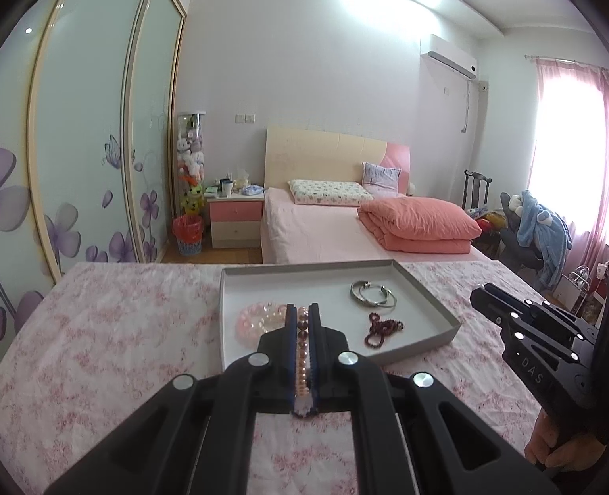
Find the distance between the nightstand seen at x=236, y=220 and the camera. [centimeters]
approx. 194.9 cm
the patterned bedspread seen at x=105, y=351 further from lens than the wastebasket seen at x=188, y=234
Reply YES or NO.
NO
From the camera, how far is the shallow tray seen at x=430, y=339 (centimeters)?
approx. 27.0 cm
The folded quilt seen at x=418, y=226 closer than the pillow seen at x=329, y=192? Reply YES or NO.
YES
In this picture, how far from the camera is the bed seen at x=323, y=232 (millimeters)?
approx. 1425 mm
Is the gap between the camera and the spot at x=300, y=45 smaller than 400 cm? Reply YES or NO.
YES
